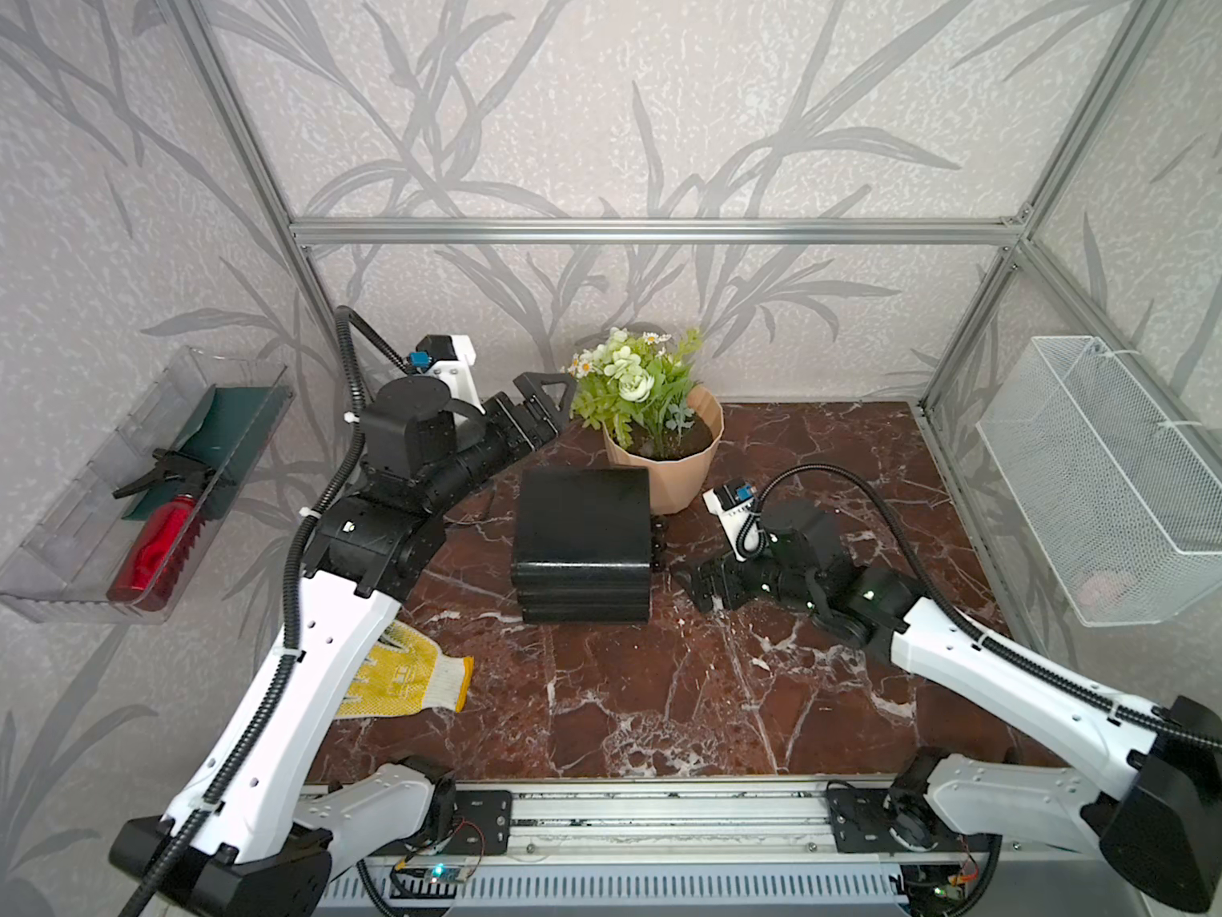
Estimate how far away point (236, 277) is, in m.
0.866
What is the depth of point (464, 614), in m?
0.931
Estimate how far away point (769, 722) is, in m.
0.834
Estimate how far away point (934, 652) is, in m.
0.507
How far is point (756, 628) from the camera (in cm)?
92.2
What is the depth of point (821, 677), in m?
0.874
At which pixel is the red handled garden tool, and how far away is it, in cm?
(148, 574), 56.8 cm
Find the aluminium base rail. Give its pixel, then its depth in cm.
(544, 855), 73.0 cm
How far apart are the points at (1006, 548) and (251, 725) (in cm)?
113.6
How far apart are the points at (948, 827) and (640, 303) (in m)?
0.881
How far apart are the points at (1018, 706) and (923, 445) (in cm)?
78.3
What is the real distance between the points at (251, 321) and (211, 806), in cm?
75.1
